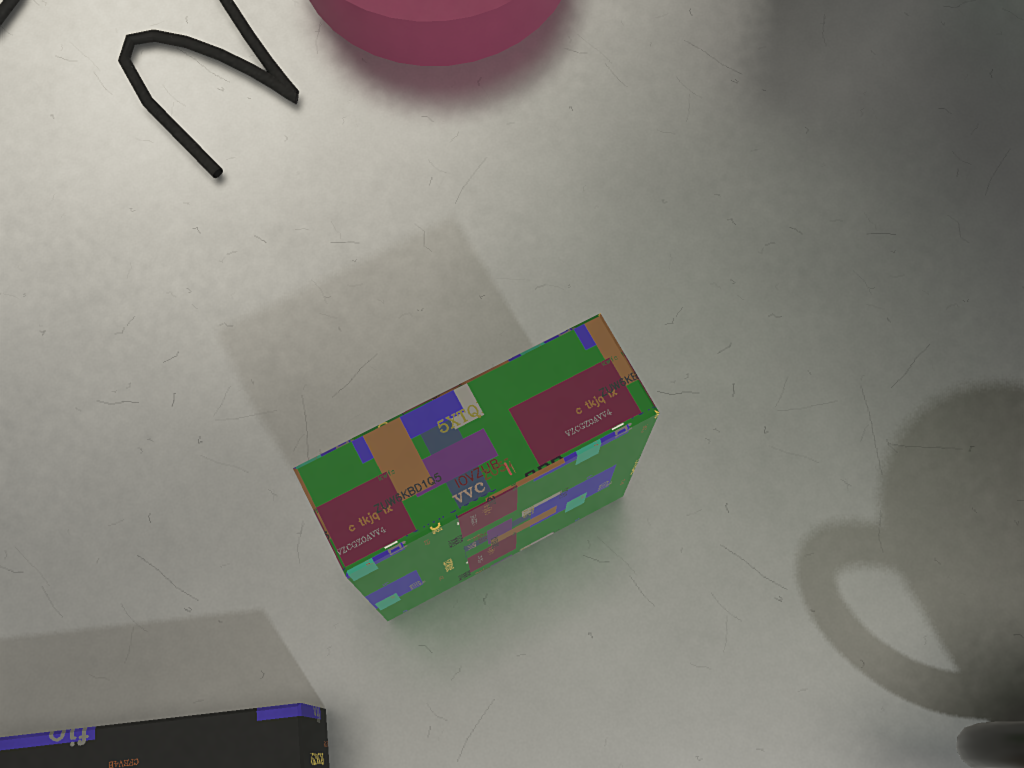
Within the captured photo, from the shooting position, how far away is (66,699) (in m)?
0.316

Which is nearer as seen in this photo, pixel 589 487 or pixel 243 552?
pixel 589 487

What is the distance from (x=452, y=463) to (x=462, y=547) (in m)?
0.038

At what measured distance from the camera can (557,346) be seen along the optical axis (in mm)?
254

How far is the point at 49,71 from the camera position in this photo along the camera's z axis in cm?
37.4

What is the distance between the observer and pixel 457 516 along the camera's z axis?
244mm

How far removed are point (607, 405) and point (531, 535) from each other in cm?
7.4

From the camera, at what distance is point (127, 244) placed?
0.356 m

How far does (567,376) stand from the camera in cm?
25.2

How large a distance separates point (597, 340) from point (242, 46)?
0.188 m

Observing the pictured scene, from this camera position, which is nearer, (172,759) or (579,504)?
(172,759)

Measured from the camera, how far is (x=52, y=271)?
1.160 feet

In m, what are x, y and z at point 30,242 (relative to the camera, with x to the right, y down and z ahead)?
(-0.145, -0.043, 0.356)

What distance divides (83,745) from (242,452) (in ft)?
0.305

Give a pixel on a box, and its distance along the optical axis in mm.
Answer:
(482, 468), 246 mm

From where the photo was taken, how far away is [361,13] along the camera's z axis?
0.356m

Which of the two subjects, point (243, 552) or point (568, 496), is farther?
point (243, 552)

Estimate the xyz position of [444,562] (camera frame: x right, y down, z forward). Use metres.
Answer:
(-0.016, 0.043, 0.283)
